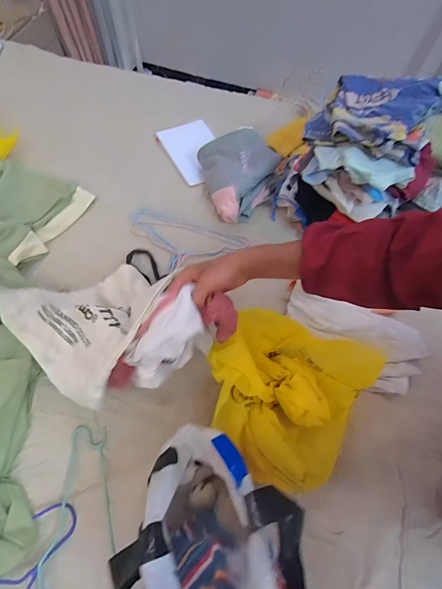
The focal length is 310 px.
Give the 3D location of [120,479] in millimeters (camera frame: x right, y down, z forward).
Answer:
(-176, 321, 546)

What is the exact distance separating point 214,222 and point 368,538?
0.650 metres

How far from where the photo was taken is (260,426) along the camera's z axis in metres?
0.481

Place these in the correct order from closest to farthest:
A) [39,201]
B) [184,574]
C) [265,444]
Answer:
[184,574] < [265,444] < [39,201]

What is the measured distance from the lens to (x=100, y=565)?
0.494 m

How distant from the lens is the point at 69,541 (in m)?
0.497

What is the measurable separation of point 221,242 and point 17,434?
0.546 meters

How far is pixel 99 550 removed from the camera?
0.498 m

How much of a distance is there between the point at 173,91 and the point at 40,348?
0.952 m

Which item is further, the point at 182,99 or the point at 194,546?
the point at 182,99

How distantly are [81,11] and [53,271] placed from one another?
5.053 ft

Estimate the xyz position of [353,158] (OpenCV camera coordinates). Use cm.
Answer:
(22.6, -23.5, 54.1)

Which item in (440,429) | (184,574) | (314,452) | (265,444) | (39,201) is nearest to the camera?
(184,574)

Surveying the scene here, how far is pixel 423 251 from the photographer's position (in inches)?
12.06

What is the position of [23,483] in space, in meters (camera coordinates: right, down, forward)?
(-0.340, 0.322, 0.530)

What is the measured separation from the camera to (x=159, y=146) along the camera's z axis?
0.852m

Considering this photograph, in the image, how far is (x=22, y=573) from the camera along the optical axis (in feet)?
1.532

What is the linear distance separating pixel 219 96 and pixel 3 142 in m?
0.667

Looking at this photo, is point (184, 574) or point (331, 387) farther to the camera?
point (331, 387)

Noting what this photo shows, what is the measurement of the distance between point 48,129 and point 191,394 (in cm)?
86.0

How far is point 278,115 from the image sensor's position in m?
1.002

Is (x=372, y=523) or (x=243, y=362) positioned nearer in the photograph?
(x=243, y=362)

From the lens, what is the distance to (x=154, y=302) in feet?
1.448
